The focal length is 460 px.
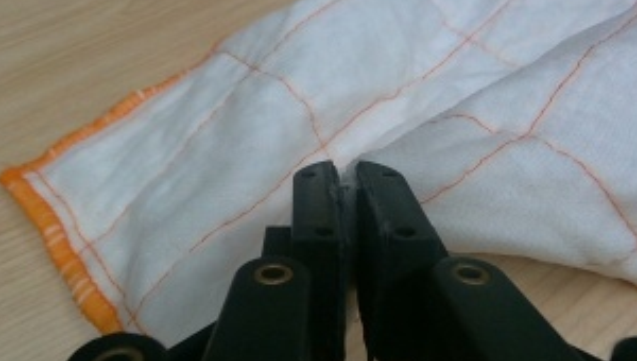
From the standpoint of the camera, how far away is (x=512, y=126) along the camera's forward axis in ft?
0.33

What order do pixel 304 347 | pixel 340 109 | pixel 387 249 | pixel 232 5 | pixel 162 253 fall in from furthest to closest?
pixel 232 5 → pixel 340 109 → pixel 162 253 → pixel 387 249 → pixel 304 347

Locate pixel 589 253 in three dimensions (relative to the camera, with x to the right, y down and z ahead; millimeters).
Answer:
(59, 16, 102)

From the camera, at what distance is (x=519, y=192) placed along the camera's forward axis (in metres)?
0.10

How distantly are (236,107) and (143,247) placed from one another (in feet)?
0.20

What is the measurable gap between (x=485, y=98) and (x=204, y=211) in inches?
3.27

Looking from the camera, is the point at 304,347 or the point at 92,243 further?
the point at 92,243

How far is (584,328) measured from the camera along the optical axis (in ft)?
0.46

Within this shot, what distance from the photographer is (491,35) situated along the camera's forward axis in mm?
201

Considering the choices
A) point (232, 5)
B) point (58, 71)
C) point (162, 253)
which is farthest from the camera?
point (232, 5)

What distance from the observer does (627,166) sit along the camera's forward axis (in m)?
0.10

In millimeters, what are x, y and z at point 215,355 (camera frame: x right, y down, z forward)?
(-13, 21, 56)

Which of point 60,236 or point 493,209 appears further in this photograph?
point 60,236

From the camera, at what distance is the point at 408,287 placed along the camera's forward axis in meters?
0.08

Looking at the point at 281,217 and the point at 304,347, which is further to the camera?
the point at 281,217

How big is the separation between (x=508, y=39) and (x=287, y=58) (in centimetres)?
9.8

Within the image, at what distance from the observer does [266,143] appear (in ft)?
0.50

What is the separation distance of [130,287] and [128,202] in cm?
3.7

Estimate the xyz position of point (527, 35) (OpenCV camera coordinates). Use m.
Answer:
(0.090, -0.063, 0.203)

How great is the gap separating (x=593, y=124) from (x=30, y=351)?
15.9 centimetres

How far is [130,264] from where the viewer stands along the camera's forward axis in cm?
13.6

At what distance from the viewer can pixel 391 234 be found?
0.08m

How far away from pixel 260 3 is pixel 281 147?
98mm
